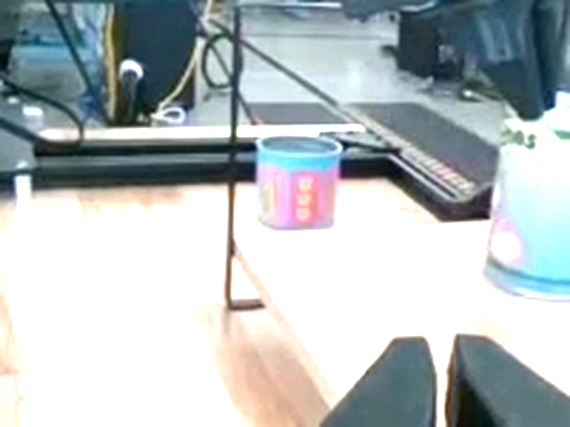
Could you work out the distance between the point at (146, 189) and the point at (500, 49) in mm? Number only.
406
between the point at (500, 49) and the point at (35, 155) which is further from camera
point at (35, 155)
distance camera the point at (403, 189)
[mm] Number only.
815
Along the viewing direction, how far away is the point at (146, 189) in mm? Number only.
781
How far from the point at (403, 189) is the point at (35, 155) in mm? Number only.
317
